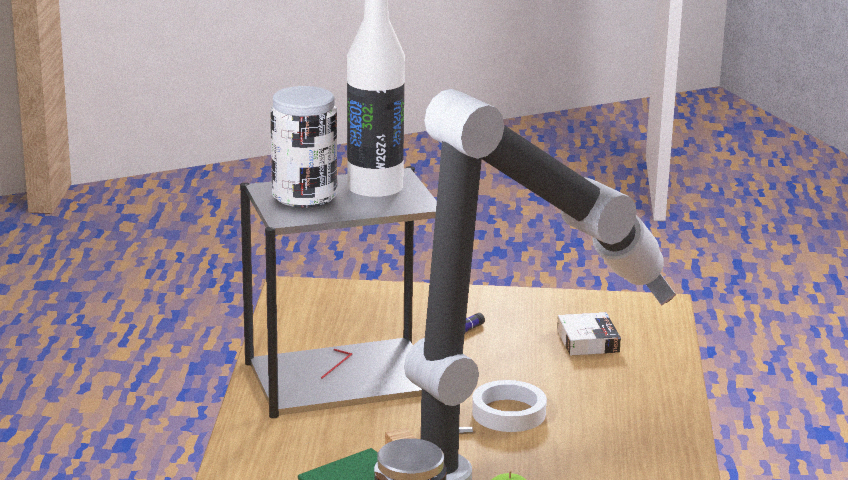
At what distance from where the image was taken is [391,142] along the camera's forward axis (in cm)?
236.6

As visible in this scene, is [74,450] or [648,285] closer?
[648,285]

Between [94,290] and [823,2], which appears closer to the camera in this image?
[94,290]

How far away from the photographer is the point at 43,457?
368.3 centimetres

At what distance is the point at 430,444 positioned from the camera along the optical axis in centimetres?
208.1

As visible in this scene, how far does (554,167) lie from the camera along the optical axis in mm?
2104

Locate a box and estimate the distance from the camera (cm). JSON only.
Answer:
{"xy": [588, 333], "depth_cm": 258.2}

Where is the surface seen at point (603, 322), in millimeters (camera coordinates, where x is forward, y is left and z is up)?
(2615, -264, -121)

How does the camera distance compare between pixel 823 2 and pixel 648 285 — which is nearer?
pixel 648 285

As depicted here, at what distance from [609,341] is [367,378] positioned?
1.188 ft

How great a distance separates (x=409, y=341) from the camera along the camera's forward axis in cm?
258.4

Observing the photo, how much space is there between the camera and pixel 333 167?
2.35m

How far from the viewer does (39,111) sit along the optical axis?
15.478 feet

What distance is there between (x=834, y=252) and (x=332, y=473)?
9.123 feet

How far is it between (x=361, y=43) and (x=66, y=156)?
2.79m

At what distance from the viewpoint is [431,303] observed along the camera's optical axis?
212.2 cm

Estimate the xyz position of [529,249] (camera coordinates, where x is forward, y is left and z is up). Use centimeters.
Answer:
(468.0, -27.7, -2.5)

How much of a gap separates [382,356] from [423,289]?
0.25 meters
